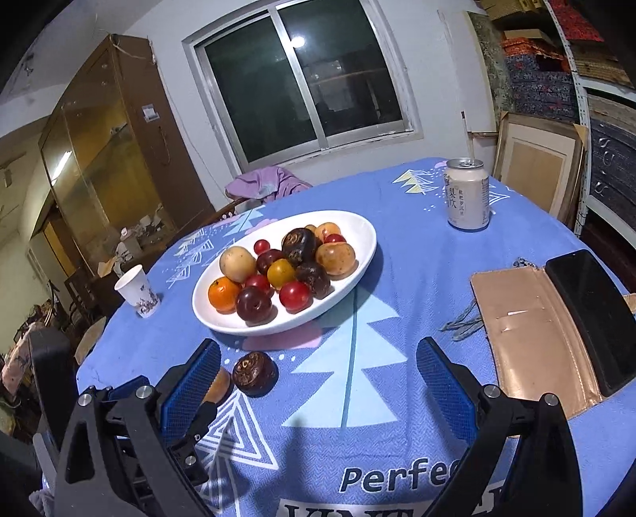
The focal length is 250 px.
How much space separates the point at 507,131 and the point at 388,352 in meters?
1.475

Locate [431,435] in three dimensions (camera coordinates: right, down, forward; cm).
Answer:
(7.3, 10.7, 12.1)

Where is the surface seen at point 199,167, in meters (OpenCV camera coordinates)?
(-0.773, -0.672, 1.344)

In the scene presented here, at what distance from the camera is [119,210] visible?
1231 millimetres

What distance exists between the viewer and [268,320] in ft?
0.856

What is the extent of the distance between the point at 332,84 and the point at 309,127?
1.027ft

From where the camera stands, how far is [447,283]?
0.232 meters

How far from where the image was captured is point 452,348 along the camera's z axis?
0.171m

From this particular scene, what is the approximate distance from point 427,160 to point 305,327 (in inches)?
21.72

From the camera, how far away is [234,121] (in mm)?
1318

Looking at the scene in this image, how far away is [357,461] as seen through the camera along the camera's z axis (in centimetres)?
12.7

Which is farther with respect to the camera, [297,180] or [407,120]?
[407,120]

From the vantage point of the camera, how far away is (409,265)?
0.908 ft

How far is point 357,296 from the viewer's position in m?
0.263

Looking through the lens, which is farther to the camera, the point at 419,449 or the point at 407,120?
the point at 407,120

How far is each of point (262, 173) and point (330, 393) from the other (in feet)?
3.792

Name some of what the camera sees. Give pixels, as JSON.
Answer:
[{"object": "tan open wallet case", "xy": [529, 330]}, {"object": "black phone", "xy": [588, 314]}]

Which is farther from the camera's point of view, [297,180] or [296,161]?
[296,161]
